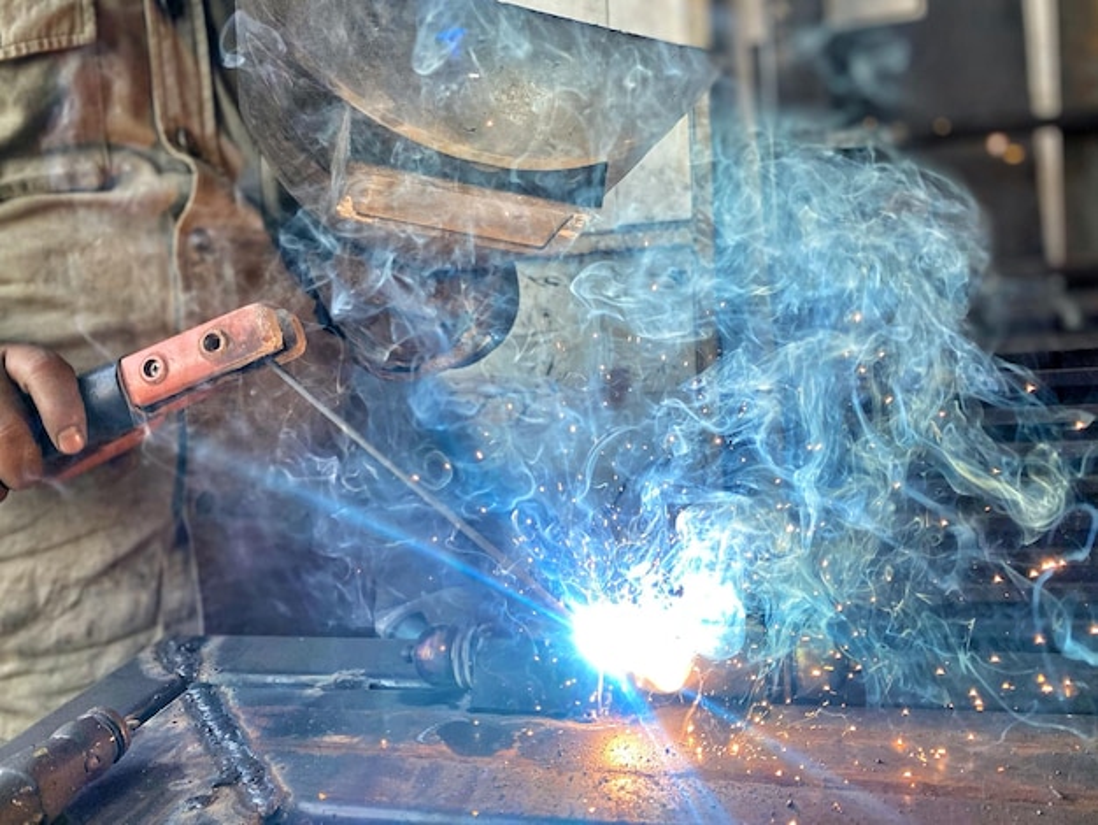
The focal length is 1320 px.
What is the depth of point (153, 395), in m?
0.750
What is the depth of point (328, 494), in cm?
94.6
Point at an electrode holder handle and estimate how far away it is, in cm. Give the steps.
Position in the image: (169, 381)
Edges: (42, 451), (292, 315)
Span in the image = √((292 - 42)² + (451 - 315)²) = 285 px
True span ≈ 16.0 cm
Depth = focal length × true span / span in the image = 1320 × 16.0 / 285 = 74.1 cm
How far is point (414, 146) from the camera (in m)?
0.688
